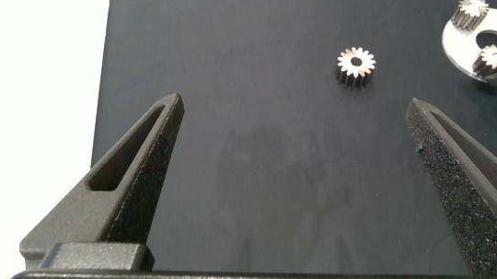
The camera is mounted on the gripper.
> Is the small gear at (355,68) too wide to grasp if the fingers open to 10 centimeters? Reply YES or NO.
NO
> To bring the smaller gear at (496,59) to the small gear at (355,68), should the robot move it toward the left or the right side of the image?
Left
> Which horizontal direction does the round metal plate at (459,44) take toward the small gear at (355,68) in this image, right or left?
Left
